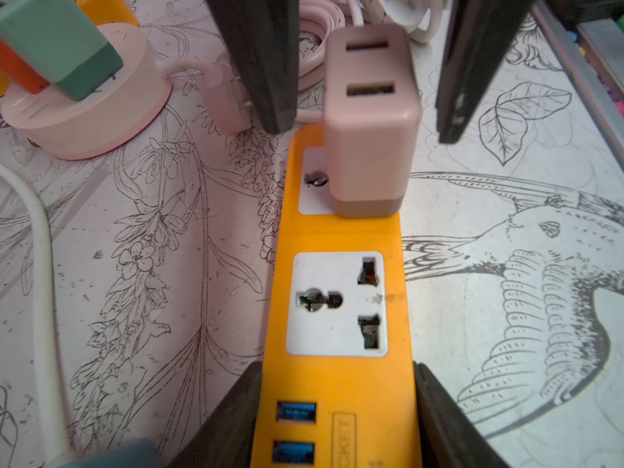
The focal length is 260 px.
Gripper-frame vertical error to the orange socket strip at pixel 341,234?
The up/down move of the end effector in its own frame that lines it up with the orange socket strip at pixel 341,234 is 1.6 in up.

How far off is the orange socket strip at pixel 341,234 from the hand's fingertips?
The orange socket strip at pixel 341,234 is 1.9 in away.

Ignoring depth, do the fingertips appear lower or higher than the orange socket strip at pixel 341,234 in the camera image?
In the camera image, the fingertips appear lower than the orange socket strip at pixel 341,234.

